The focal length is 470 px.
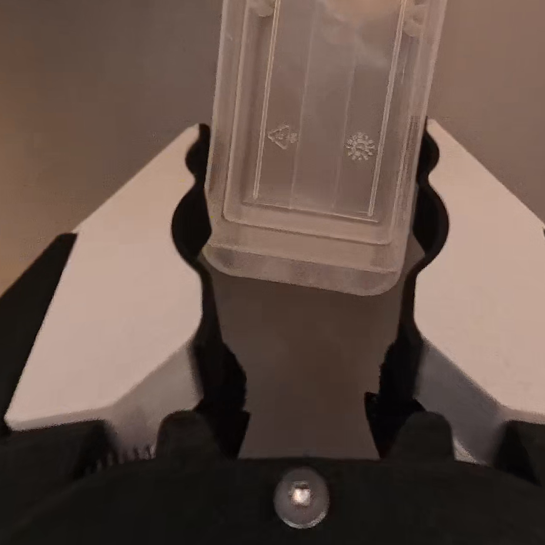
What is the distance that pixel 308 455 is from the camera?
200 millimetres

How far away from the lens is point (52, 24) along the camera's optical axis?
6.09 inches

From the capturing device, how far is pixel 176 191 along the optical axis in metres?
0.103

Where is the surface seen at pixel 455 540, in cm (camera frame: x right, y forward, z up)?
(1.9, 5.2, -2.5)

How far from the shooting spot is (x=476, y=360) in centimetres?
7.0

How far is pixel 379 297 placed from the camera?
17.2 centimetres

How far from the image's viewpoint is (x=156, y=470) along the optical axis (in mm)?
60

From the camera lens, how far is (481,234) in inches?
3.43

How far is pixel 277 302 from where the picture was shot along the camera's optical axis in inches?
7.05

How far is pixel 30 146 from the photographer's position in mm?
172
